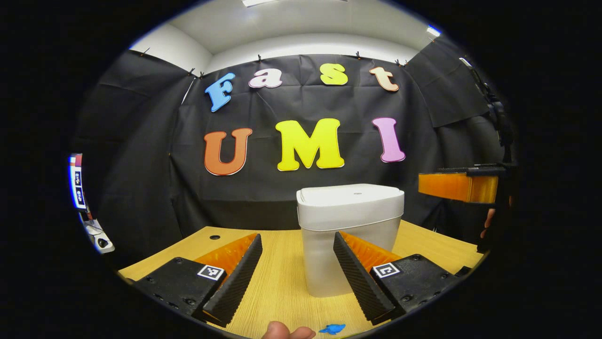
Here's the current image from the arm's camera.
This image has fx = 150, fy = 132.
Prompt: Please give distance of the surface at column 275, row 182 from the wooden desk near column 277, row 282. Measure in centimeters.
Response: 51.9

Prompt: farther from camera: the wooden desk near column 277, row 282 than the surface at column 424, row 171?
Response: no

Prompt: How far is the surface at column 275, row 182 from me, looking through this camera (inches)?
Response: 28.8

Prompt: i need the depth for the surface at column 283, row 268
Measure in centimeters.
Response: 37.8

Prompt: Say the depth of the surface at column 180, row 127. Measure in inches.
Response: 27.7

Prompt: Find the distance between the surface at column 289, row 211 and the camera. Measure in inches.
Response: 27.9

